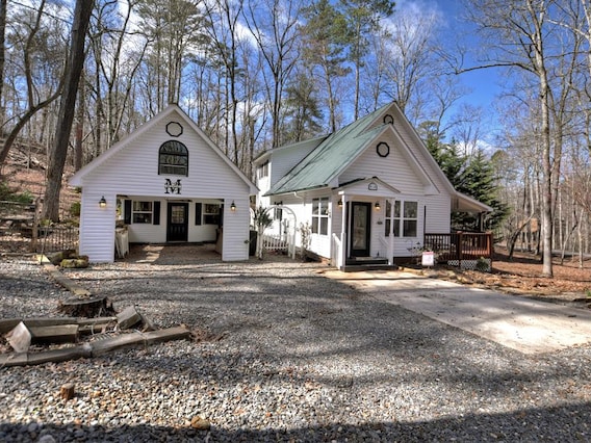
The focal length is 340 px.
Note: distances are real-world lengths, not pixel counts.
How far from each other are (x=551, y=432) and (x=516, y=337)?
2.72m

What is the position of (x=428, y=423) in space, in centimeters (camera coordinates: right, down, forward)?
(119, 181, 302)

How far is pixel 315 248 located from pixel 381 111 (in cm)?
660

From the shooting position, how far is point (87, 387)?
3.18m

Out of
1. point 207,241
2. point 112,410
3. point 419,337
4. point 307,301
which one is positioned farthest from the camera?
point 207,241

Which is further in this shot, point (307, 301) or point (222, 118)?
point (222, 118)

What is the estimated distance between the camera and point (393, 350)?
460 cm

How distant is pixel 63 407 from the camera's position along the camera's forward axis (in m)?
2.85

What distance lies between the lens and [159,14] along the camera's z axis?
73.9 ft

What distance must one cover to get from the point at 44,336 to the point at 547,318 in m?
8.19

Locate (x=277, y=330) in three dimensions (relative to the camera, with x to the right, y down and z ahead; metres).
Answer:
(-0.28, 1.69, 5.30)

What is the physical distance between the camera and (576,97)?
1542cm

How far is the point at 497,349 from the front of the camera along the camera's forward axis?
479 cm

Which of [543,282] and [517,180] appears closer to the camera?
[543,282]

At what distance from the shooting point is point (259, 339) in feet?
15.9

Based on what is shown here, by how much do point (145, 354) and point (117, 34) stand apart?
85.3 feet

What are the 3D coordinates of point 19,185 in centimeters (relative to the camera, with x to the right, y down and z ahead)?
(-1592, -208, 2021)

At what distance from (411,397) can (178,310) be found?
4.11 meters

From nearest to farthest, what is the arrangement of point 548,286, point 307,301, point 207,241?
point 307,301, point 548,286, point 207,241

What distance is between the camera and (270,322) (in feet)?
18.5

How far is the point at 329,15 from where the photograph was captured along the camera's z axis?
962 inches

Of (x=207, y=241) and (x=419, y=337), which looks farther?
(x=207, y=241)

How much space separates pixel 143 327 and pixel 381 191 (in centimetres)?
882
